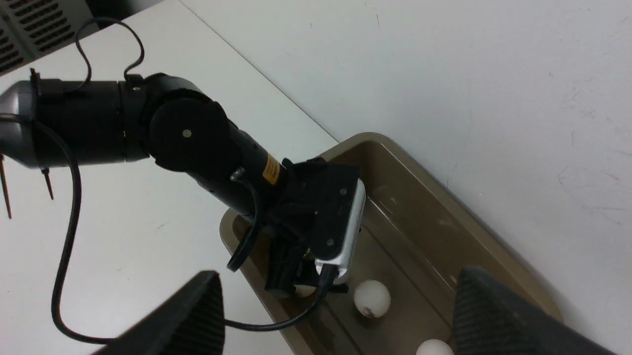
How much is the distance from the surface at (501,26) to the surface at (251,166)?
0.217 meters

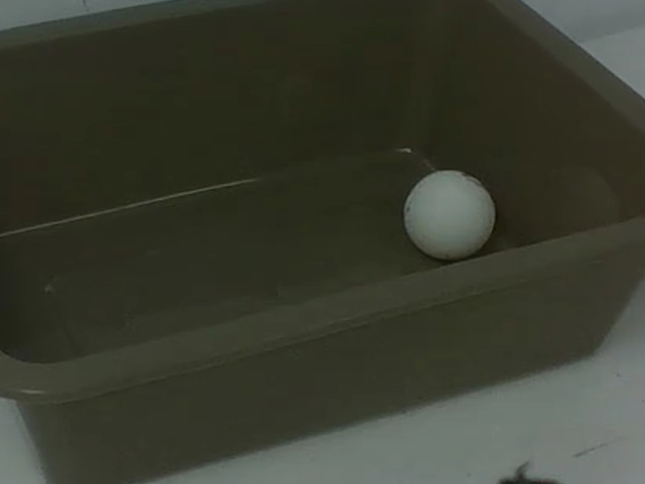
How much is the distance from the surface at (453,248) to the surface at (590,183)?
0.066 meters

